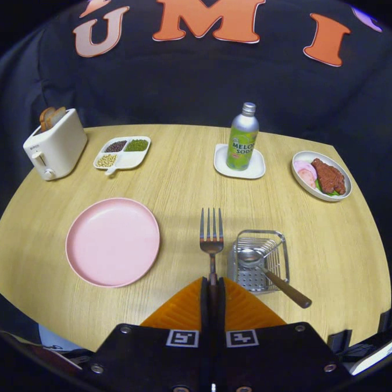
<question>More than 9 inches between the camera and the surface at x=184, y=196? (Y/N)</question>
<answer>Y.</answer>
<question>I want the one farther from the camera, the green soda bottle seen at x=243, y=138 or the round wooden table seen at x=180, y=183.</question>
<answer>Depth comparison of the green soda bottle seen at x=243, y=138 and the round wooden table seen at x=180, y=183: the farther is the round wooden table.</answer>
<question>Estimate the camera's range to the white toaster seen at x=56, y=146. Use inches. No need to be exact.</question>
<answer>The distance between the lens and the white toaster seen at x=56, y=146 is 16 inches.</answer>
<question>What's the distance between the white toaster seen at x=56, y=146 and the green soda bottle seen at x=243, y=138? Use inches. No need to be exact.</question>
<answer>Taking depth into account, the white toaster seen at x=56, y=146 and the green soda bottle seen at x=243, y=138 are 19 inches apart.</answer>
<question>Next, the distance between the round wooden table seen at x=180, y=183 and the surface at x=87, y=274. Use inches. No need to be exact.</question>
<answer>Straight-line distance, the round wooden table seen at x=180, y=183 to the surface at x=87, y=274: 12 inches.</answer>
